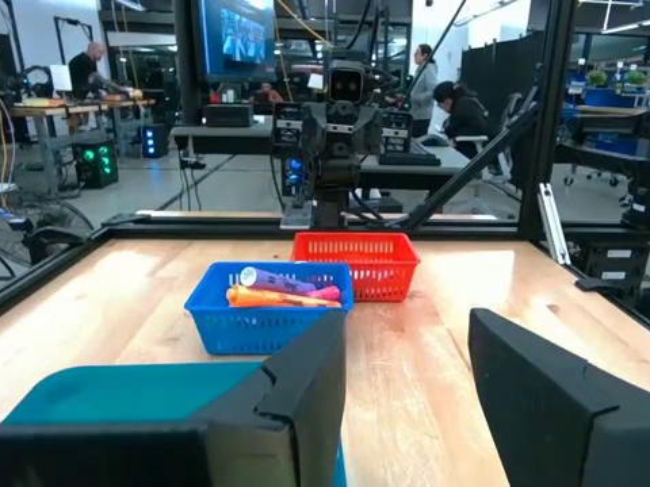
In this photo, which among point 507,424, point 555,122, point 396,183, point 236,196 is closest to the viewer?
point 507,424

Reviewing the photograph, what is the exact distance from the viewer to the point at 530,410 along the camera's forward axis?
0.234ft

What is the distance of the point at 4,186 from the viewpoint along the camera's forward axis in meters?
3.415

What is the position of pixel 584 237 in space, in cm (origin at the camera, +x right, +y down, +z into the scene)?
(46.5, -1.1, 74.6)

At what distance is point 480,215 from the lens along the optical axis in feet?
2.709

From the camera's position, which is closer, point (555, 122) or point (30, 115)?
point (555, 122)

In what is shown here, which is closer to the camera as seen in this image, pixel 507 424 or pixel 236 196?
pixel 507 424

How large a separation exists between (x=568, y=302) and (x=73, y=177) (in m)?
3.896

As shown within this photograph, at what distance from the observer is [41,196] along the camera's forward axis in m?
3.007

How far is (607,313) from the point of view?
1.643ft

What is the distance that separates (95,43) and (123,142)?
92.2cm

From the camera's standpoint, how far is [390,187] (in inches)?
41.75

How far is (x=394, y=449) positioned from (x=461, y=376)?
0.111 m

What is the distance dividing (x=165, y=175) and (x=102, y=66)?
119.9 cm

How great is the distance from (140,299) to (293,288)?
20.5 centimetres

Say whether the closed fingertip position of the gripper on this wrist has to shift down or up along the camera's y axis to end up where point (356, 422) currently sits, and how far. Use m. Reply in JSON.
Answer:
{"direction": "down", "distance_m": 0.120}

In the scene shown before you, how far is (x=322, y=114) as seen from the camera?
0.543 m

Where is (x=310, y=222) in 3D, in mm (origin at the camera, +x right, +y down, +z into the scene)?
(-22, -35, 745)

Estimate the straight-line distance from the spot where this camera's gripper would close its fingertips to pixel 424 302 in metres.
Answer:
0.438

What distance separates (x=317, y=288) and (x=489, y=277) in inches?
10.23

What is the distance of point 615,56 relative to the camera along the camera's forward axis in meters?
3.837

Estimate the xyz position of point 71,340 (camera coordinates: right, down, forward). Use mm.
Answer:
(-251, 96, 455)

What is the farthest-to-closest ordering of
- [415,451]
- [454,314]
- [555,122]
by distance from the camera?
1. [555,122]
2. [454,314]
3. [415,451]

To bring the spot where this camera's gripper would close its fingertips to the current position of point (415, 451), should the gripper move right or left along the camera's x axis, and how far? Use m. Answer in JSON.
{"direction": "right", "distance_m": 0.046}

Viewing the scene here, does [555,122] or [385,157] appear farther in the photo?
[385,157]

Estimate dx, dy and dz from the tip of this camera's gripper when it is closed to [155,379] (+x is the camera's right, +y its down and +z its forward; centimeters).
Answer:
(-13.2, 7.1, 19.2)

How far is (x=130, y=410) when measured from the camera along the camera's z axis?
0.306m
